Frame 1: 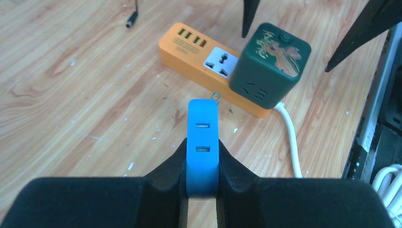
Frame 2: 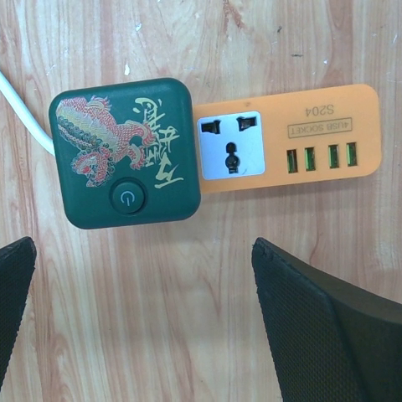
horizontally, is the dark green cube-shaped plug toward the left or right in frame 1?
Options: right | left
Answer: right
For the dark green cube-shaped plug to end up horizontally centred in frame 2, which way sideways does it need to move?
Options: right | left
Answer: right
